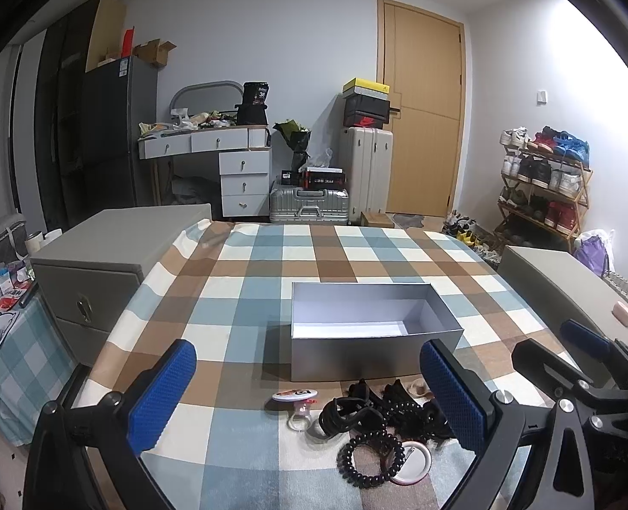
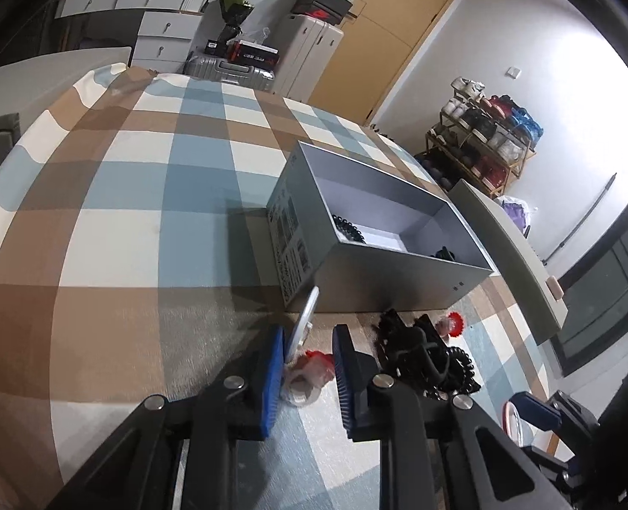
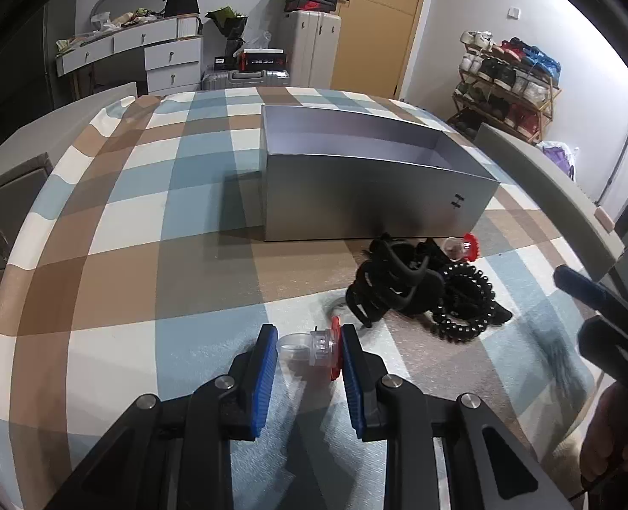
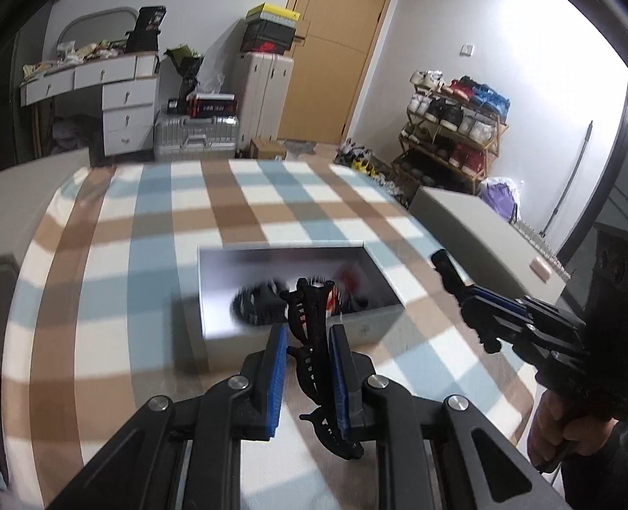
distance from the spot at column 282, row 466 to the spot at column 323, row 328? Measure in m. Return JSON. {"estimate_m": 0.14}
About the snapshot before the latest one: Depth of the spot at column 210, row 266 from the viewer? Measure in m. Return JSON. {"estimate_m": 0.15}
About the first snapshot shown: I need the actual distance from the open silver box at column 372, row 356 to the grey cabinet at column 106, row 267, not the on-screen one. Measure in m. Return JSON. {"estimate_m": 0.45}
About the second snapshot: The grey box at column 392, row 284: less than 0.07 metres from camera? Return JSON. {"estimate": false}
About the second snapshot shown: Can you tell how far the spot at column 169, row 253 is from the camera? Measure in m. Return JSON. {"estimate_m": 0.14}
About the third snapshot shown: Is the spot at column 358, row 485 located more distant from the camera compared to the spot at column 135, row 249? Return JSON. {"estimate": false}
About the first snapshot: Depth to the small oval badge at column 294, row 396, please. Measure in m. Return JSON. {"estimate_m": 0.21}
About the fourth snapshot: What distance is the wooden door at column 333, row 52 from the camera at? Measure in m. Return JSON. {"estimate_m": 1.79}
